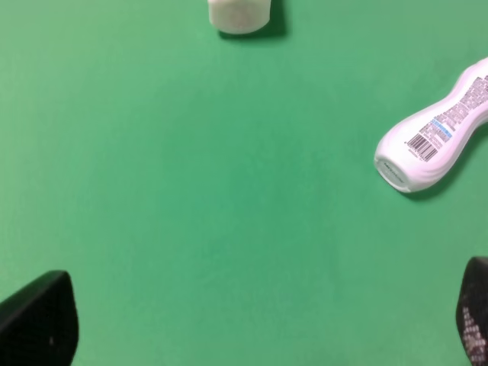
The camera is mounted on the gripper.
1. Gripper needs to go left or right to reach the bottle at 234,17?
Left
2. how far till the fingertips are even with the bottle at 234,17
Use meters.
About 0.276 meters
